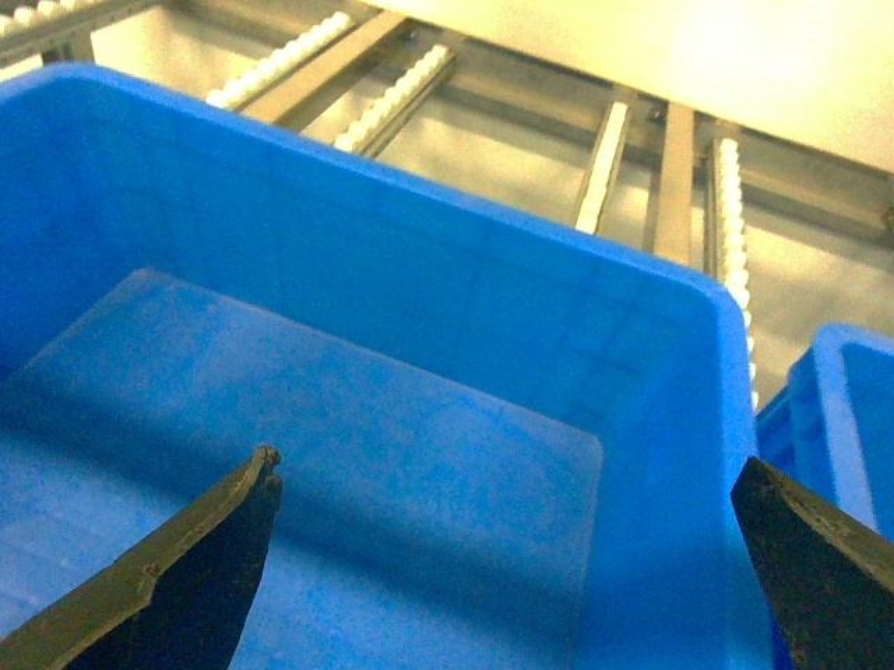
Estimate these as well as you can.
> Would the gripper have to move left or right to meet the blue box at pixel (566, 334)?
Right
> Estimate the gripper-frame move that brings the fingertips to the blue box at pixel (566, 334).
Right by 5.5 centimetres, then down by 9.7 centimetres, then forward by 23.2 centimetres
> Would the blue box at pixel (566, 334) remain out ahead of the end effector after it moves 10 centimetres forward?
Yes
